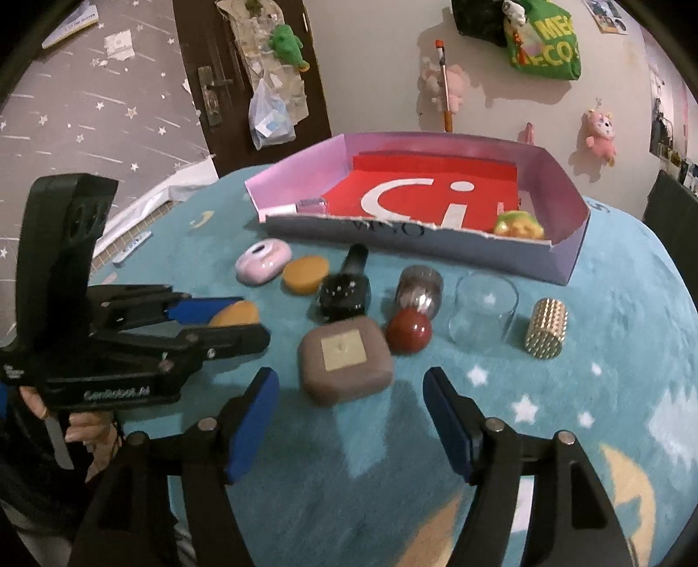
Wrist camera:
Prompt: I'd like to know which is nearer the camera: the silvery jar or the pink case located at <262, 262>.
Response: silvery jar

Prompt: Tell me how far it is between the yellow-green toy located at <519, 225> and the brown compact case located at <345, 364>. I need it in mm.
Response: 170

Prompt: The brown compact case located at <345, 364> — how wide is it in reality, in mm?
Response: 49

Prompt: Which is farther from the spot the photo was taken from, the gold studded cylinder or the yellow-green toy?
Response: yellow-green toy

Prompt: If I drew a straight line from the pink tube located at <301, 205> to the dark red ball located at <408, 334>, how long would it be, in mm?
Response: 192

